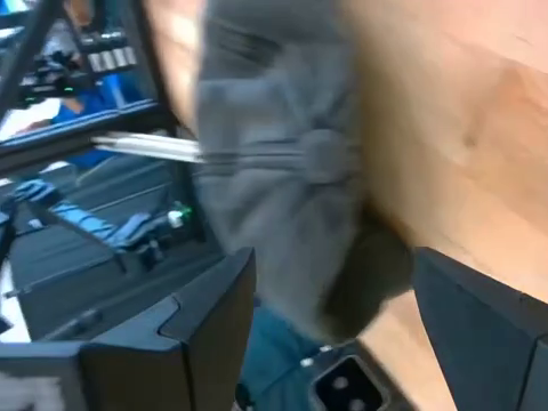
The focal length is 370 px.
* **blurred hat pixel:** (275,148)
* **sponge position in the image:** Not visible.
